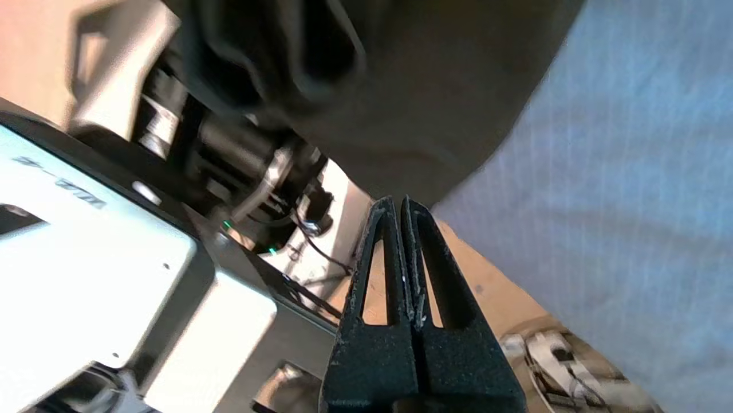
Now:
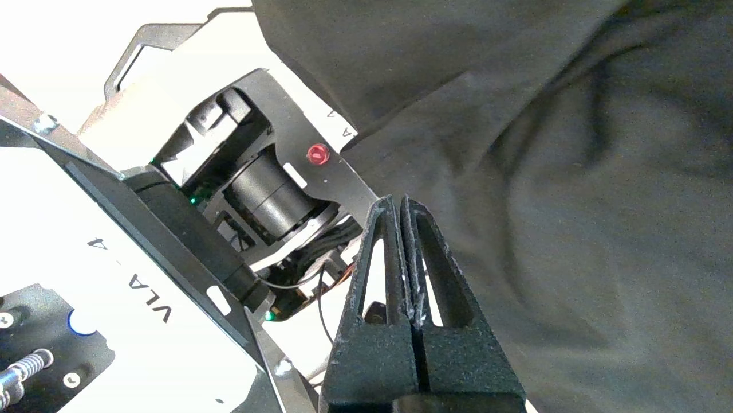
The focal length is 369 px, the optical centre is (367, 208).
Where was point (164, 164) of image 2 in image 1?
[142, 142]
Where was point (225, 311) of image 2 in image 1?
[154, 200]
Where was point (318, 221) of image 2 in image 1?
[284, 152]
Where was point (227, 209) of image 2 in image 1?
[203, 163]
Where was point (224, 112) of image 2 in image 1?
[172, 77]
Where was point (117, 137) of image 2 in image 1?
hidden
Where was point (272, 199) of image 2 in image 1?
[240, 145]
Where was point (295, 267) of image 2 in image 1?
[285, 203]
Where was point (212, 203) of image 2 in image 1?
[191, 163]
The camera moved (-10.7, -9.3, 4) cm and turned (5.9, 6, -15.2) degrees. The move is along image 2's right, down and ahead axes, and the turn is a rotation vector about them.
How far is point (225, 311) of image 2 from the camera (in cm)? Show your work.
Match in image 1: (154, 200)
Lens distortion: small
Corrected for the turn = (154, 200) rotated by (-5.9, -6, 15.2) degrees = (106, 174)
Disparity in y = 174 - 311 = -137 px
Pixels from centre = 174 - 208 = -34 px
Depth = (focal length × move down - pixels from centre × move ahead) / disparity = (369 × (-9.3) - (-34) × 4) / (-137) = (-3431.7 - (-136)) / (-137) = -3295.7 / (-137) = 24.1 cm
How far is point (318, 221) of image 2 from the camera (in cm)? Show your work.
Match in image 1: (284, 152)
Lens distortion: small
Corrected for the turn = (284, 152) rotated by (-5.9, -6, 15.2) degrees = (257, 164)
Disparity in x = 257 - 318 = -61 px
Pixels from centre = 257 - 367 = -110 px
Depth = (focal length × move right - pixels from centre × move ahead) / disparity = (369 × (-10.7) - (-110) × 4) / (-61) = (-3948.3 - (-440)) / (-61) = -3508.3 / (-61) = 57.5 cm
